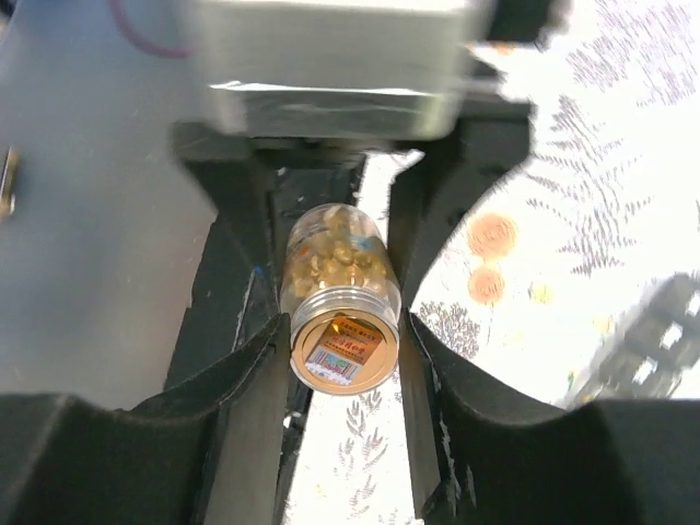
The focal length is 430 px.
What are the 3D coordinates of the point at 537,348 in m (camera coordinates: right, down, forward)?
(0.134, 0.058, 0.307)

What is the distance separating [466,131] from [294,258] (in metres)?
0.088

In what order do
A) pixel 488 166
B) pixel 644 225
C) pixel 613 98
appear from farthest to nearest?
pixel 613 98
pixel 644 225
pixel 488 166

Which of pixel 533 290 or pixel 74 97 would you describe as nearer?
pixel 533 290

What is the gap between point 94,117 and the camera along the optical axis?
1.537 feet

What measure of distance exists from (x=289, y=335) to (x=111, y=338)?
0.331 m

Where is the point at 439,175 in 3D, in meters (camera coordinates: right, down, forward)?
(0.029, -0.030, 0.141)

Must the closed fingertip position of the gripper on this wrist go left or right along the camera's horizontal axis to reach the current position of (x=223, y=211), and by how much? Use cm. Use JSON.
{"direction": "left", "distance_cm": 4.1}

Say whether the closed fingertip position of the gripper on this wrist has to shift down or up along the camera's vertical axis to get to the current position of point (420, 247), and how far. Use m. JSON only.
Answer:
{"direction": "up", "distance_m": 0.027}

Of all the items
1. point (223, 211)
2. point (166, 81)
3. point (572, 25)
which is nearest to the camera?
point (223, 211)

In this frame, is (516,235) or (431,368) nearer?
(431,368)

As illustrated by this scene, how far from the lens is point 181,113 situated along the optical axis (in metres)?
0.439

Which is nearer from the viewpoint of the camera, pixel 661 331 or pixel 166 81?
pixel 661 331

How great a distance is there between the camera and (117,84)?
47.3 centimetres

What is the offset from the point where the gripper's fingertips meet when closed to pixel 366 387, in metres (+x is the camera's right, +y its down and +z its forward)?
(0.007, 0.025, 0.008)

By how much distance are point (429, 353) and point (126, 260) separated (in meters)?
0.387

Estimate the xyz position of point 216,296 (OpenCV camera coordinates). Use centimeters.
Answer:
(-11.8, 2.6, 37.6)

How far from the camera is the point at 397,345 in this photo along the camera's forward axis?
0.149 metres

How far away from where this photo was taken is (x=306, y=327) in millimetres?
146

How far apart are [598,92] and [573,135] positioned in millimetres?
43

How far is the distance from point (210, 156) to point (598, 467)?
10.7 cm

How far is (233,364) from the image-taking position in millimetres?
96

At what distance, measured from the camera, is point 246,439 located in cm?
7.9

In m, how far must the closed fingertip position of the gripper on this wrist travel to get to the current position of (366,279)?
0.022

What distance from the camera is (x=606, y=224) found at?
31.7 centimetres

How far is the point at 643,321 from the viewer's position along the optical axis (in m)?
0.293

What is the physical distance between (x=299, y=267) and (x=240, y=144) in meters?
0.068
